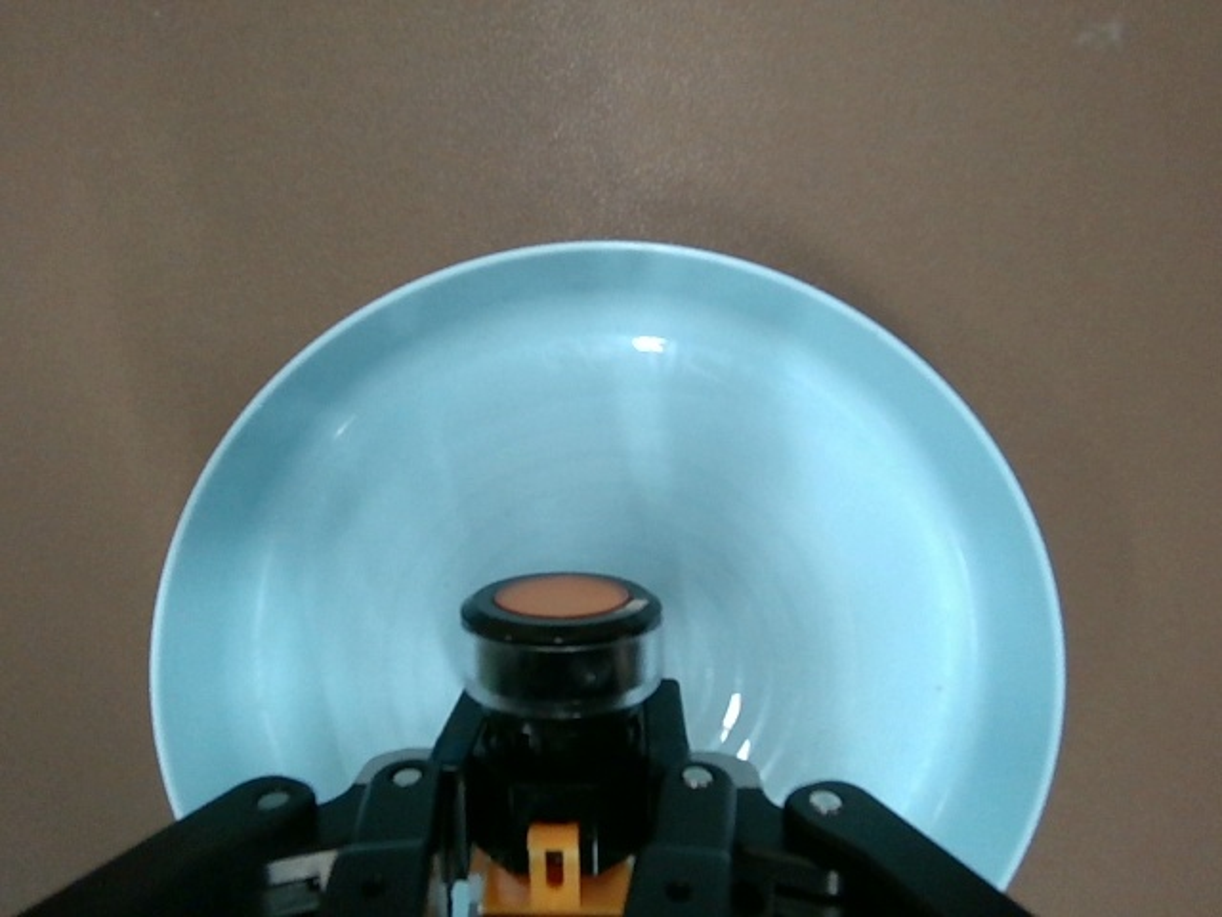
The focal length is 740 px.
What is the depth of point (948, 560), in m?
0.159
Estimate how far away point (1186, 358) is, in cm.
16.2
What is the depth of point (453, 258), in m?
0.157
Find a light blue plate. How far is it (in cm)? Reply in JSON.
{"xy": [669, 419], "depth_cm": 15.8}
